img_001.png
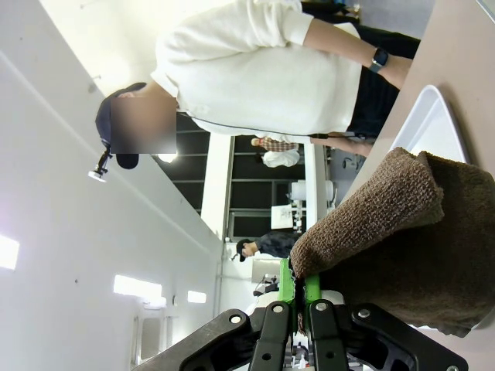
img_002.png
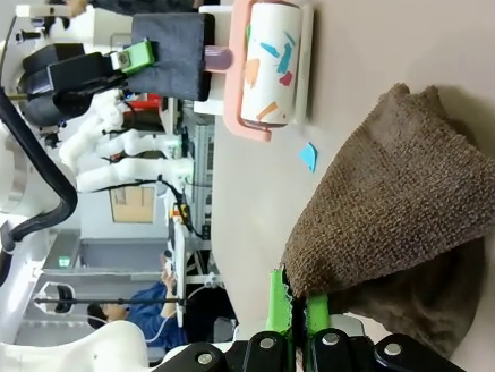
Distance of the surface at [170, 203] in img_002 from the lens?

2.70 m.

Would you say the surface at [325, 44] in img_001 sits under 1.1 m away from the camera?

Yes

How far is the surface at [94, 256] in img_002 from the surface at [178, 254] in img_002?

About 3.54 m, straight-line.

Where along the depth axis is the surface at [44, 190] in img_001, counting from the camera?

Around 1.66 m.

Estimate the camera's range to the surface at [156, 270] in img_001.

3.25 m or so.

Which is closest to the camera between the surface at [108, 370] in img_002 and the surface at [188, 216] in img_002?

The surface at [108, 370] in img_002.

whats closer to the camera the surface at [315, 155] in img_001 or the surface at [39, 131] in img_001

The surface at [39, 131] in img_001 is closer to the camera.

